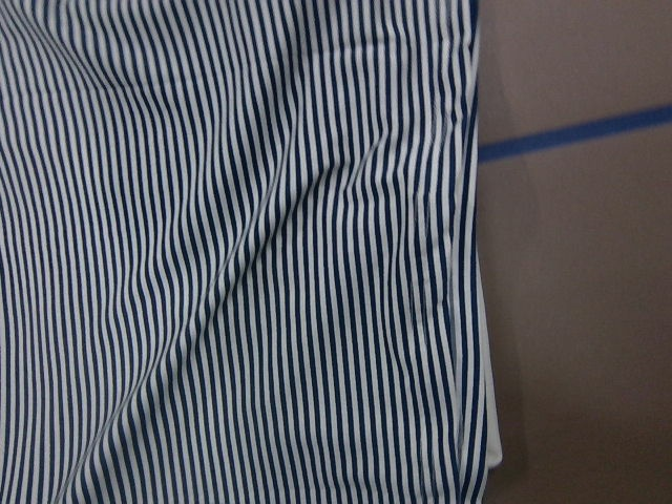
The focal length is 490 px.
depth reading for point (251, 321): 28.9 cm
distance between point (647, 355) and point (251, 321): 22.0 cm
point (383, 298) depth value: 27.5 cm
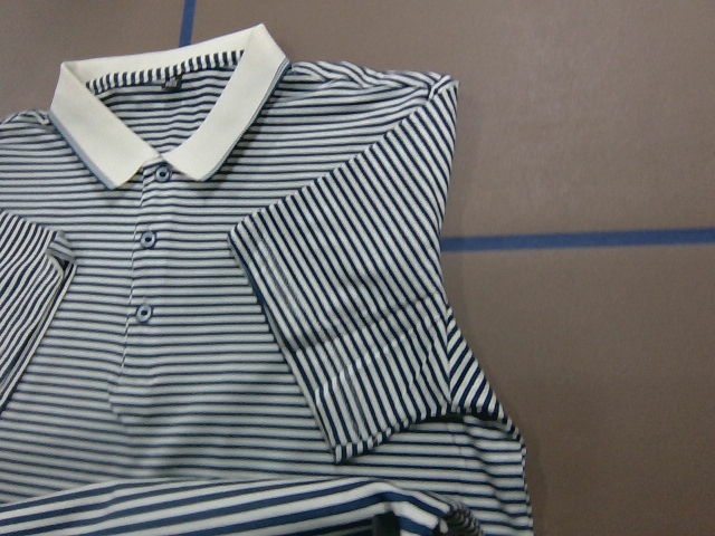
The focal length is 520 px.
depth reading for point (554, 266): 31.3 cm
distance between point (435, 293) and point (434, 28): 20.0 cm
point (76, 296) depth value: 35.7 cm
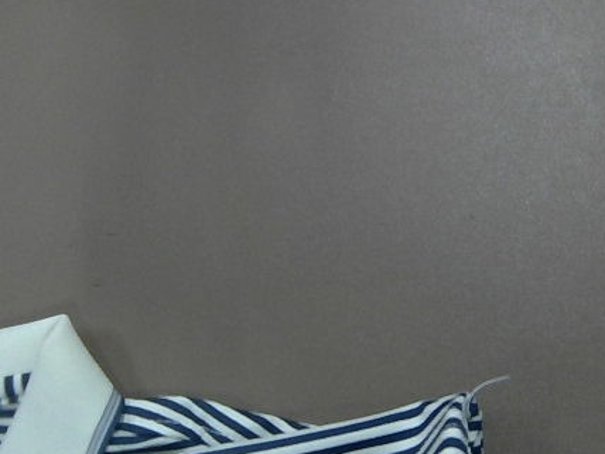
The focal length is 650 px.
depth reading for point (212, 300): 25.8 cm
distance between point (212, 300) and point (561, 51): 17.1 cm
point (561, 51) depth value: 25.8 cm
